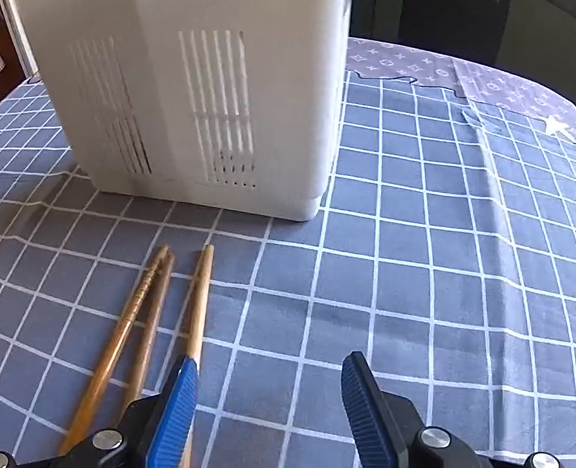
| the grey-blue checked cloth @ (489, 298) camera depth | 16.1 centimeters. |
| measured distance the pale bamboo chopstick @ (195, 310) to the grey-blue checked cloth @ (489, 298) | 13.1 centimeters. |
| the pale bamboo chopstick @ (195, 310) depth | 15.4 centimeters. |
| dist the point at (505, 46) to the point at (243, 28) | 98.6 centimeters. |
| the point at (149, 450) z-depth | 7.0 centimeters. |
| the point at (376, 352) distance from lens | 14.5 centimeters. |
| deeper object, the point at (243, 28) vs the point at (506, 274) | The point at (506, 274). |
